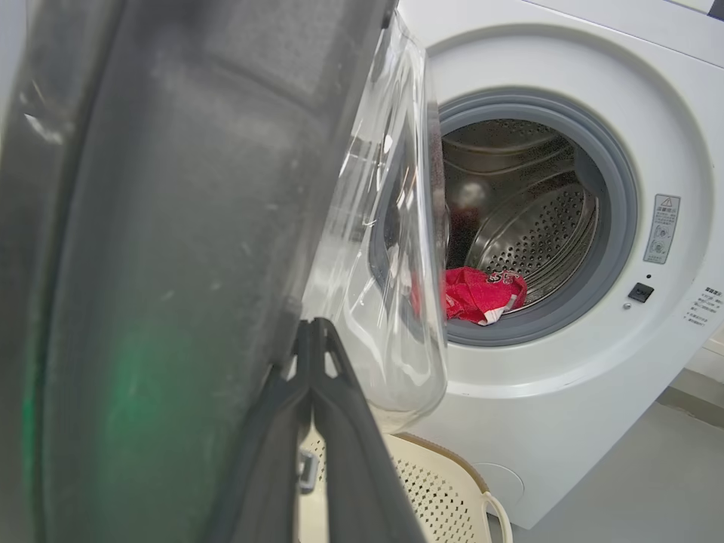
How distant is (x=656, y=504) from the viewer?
0.797 m

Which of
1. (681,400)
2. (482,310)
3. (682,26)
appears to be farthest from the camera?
(681,400)

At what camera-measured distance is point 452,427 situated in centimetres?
56.8

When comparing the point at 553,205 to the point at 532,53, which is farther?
the point at 553,205

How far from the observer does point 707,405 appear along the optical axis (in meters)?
1.194

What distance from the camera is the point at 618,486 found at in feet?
2.657

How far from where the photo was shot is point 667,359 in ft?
1.558

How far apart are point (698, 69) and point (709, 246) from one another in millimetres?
184

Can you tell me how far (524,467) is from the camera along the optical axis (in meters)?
0.571

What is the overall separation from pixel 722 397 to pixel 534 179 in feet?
3.794

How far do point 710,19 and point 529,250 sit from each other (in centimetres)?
45.1

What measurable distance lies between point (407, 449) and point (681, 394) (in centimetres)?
108.2

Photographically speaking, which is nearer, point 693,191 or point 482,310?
point 693,191

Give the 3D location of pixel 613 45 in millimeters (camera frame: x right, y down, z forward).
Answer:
(250, -225, 376)

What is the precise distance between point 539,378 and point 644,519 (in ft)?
1.655

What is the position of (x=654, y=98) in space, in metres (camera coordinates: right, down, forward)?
(0.300, -0.178, 0.393)

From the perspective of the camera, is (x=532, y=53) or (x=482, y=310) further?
(x=482, y=310)

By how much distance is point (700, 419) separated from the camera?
1.193 metres

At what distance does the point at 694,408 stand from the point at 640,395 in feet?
3.283

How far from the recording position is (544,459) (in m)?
0.559

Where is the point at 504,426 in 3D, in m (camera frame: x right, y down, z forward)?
(0.201, 0.221, 0.551)

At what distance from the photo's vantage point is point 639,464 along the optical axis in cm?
89.8

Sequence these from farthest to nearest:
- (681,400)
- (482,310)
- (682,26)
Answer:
(681,400), (482,310), (682,26)
